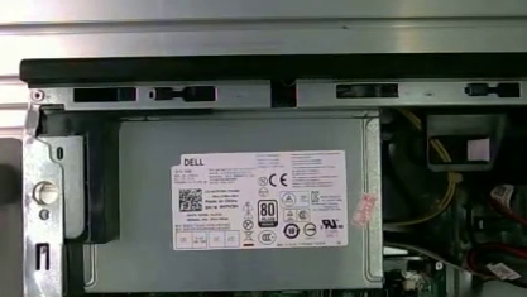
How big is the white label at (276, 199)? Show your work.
Actual span ≈ 7.7 cm
Opposite edges: (171, 202), (346, 198)
Apparent span = sqrt((346 - 171)^2 + (202 - 198)^2) = 175 px
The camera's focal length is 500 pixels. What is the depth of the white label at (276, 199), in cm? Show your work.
Distance = focal length * actual span / apparent span = 500 * 7.7 / 175 = 22.0 cm
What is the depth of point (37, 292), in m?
0.208
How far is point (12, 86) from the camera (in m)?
0.383
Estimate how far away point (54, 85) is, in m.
0.214
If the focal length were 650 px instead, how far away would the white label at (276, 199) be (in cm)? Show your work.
Distance = focal length * actual span / apparent span = 650 * 7.7 / 175 = 28.6 cm
